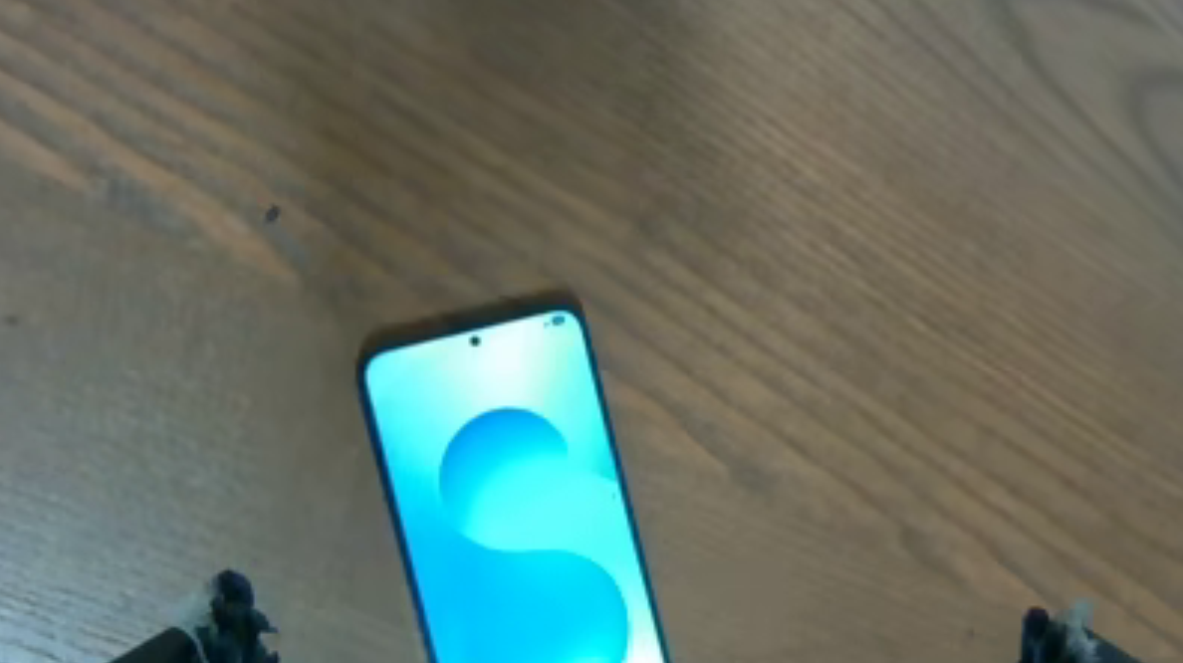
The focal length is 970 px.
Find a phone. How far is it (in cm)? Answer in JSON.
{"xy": [482, 398], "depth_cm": 30.3}
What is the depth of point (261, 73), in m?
0.293
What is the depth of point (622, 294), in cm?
33.6
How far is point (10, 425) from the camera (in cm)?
26.0
